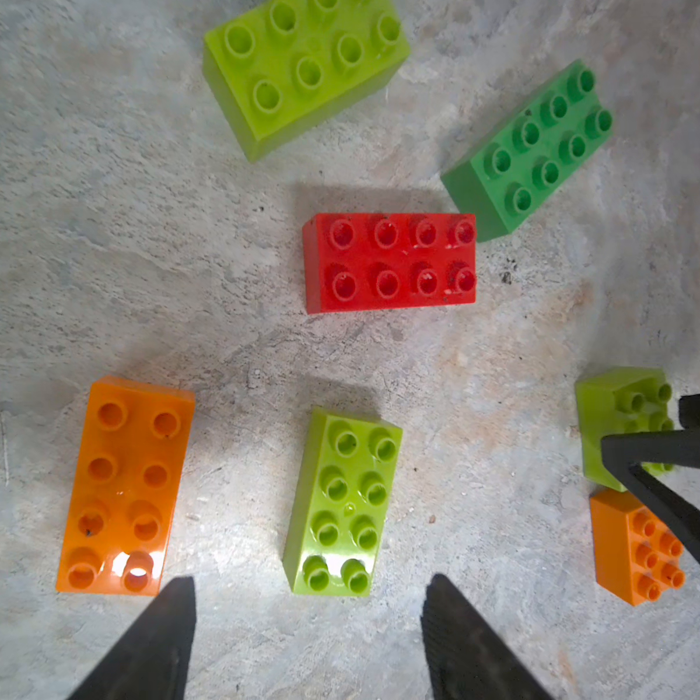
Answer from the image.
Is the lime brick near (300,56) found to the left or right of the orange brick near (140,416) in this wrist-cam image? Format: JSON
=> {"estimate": "right"}
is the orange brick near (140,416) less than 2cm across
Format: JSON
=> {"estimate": false}
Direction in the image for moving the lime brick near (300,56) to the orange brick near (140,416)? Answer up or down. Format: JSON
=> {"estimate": "down"}
